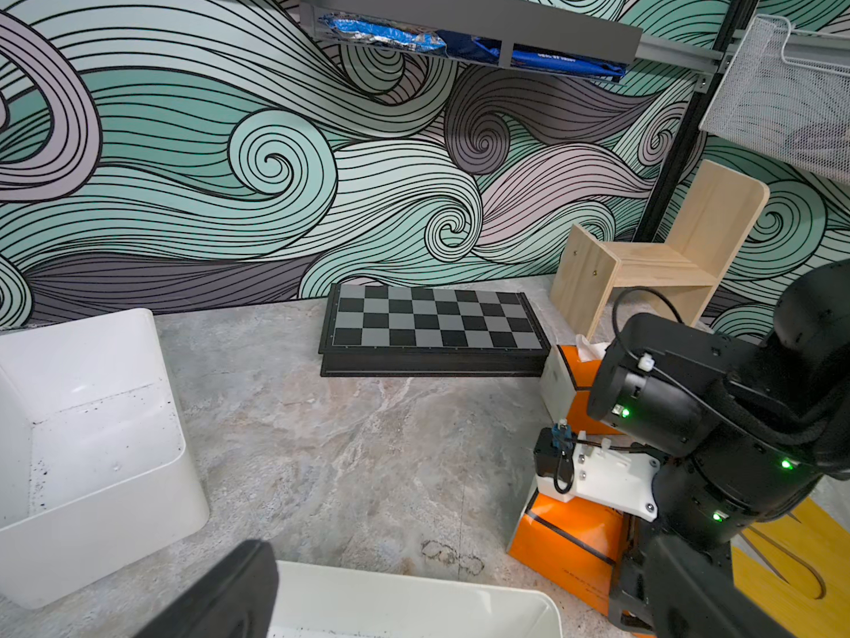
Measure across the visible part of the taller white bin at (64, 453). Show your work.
Real size ≈ 23.1 cm
Opposite edges: (12, 333), (86, 585)
Size in pixels = sqrt((86 - 12)^2 + (585 - 333)^2) = 263 px
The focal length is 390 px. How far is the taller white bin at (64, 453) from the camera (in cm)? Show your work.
Distance = focal length * real size / size in pixels = 390 * 23.1 / 263 = 34.3 cm
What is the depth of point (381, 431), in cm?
44.7
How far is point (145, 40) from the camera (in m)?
0.41
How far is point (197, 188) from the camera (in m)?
0.51
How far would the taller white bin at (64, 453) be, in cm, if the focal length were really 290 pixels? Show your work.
Distance = focal length * real size / size in pixels = 290 * 23.1 / 263 = 25.5 cm
